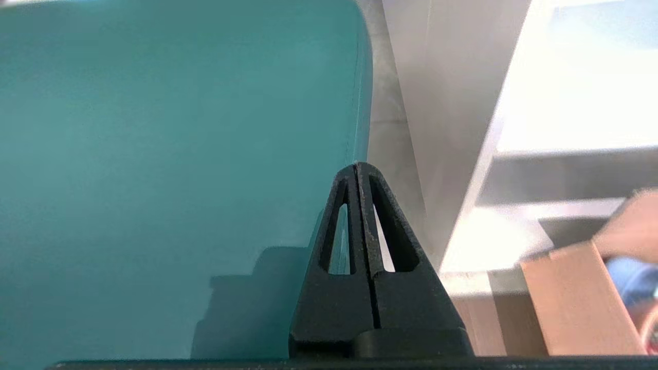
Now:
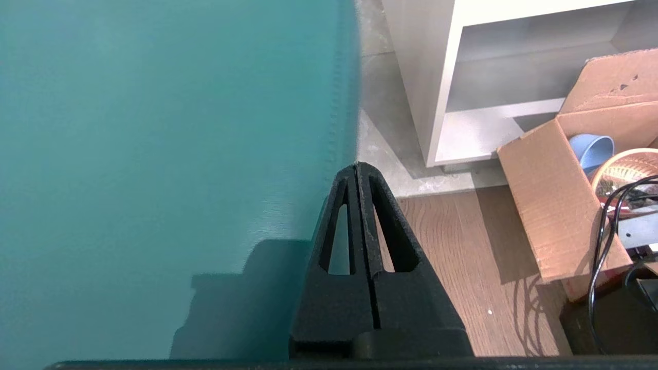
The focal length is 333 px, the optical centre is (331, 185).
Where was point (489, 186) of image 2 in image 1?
[507, 291]
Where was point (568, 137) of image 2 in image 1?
[607, 264]
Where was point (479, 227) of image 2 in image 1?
[496, 344]
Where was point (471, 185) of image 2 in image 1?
[487, 287]
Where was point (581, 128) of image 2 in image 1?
[624, 252]
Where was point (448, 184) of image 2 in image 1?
[462, 285]
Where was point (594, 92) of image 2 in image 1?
[643, 222]
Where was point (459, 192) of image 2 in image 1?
[474, 297]
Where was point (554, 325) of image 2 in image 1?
out of view
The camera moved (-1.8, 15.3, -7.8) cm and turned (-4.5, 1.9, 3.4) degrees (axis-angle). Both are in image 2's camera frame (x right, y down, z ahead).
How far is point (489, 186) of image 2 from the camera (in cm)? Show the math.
In image 1: (507, 291)
Lens distortion: small
With the camera's turn undone = (507, 291) rotated by (4.5, -1.9, -3.4) degrees = (495, 252)
Parallax in y = 252 - 186 = 66 px
Pixels from centre = 252 - 185 = 67 px
Depth = (focal length * move down - pixels from centre * move ahead) / parallax = (333 * 15.3 - 67 * (-7.8)) / 66 = (5094.9 - (-522.6)) / 66 = 5617.5 / 66 = 85.1 cm
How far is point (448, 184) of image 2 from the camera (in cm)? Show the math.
In image 1: (462, 285)
Lens distortion: small
With the camera's turn undone = (462, 285) rotated by (4.5, -1.9, -3.4) degrees = (452, 249)
Parallax in y = 249 - 184 = 65 px
Pixels from centre = 249 - 185 = 64 px
Depth = (focal length * move down - pixels from centre * move ahead) / parallax = (333 * 15.3 - 64 * (-7.8)) / 65 = (5094.9 - (-499.2)) / 65 = 5594.1 / 65 = 86.1 cm
